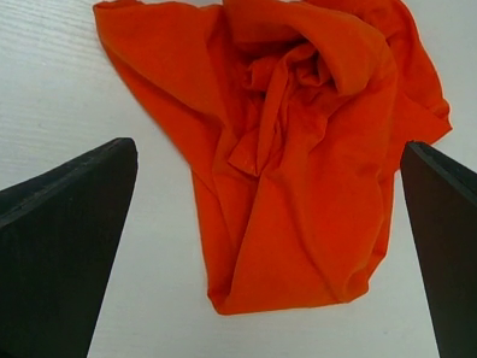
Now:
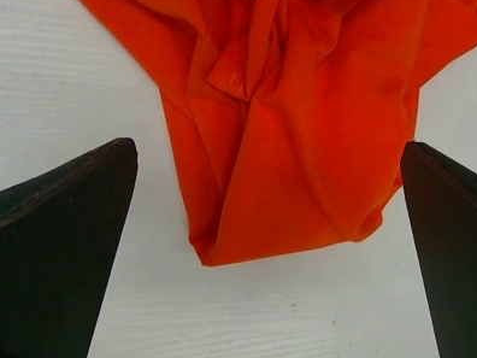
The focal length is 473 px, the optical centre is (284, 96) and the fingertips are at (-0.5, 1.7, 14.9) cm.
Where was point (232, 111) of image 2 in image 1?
[246, 187]
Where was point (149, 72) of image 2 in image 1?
[185, 156]
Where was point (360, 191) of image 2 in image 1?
[346, 253]
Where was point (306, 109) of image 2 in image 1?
[301, 183]
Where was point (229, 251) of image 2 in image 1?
[240, 301]
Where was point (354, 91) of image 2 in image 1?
[339, 171]
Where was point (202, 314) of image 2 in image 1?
out of view
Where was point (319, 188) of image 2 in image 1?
[312, 248]
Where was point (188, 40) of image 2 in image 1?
[215, 132]
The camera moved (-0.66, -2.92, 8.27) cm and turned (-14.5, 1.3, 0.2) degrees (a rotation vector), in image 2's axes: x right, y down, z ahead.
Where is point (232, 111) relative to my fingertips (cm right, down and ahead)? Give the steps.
Same point in image 1: (246, 187)
Lens distortion: small
Corrected for the turn = (246, 187) rotated by (14.5, -1.3, -0.2) degrees = (236, 66)
Parallax in y = 66 - 111 = -45 px
Pixels from centre = 66 - 96 = -30 px
Depth = (focal length * move down - pixels from centre * move ahead) / parallax = (473 * (-2.92) - (-30) * 8.27) / (-45) = (-1381.16 - (-248.1)) / (-45) = -1133.06 / (-45) = 25.2 cm
Right of the camera = (x - centre x) * depth / focal length = (232 - 284) * 25.2 / 473 = -2.8 cm
Down from the camera = (y - centre y) * depth / focal length = (111 - 96) * 25.2 / 473 = 0.8 cm
From the fingertips = (right, down, depth) - fingertips = (-2.8, 0.8, 25.2) - (-0.5, 1.7, 14.9) = (-2.3, -0.9, 10.3) cm
Between the fingers? no
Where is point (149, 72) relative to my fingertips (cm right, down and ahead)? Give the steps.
Same point in image 1: (185, 156)
Lens distortion: small
Corrected for the turn = (185, 156) rotated by (14.5, -1.3, -0.2) degrees = (174, 36)
Parallax in y = 36 - 72 = -36 px
Pixels from centre = 36 - 96 = -60 px
Depth = (focal length * move down - pixels from centre * move ahead) / parallax = (473 * (-2.92) - (-60) * 8.27) / (-36) = (-1381.16 - (-496.2)) / (-36) = -884.96 / (-36) = 24.6 cm
Right of the camera = (x - centre x) * depth / focal length = (149 - 284) * 24.6 / 473 = -7.0 cm
Down from the camera = (y - centre y) * depth / focal length = (72 - 96) * 24.6 / 473 = -1.2 cm
From the fingertips = (right, down, depth) - fingertips = (-7.0, -1.2, 24.6) - (-0.5, 1.7, 14.9) = (-6.5, -2.9, 9.7) cm
Between the fingers? no
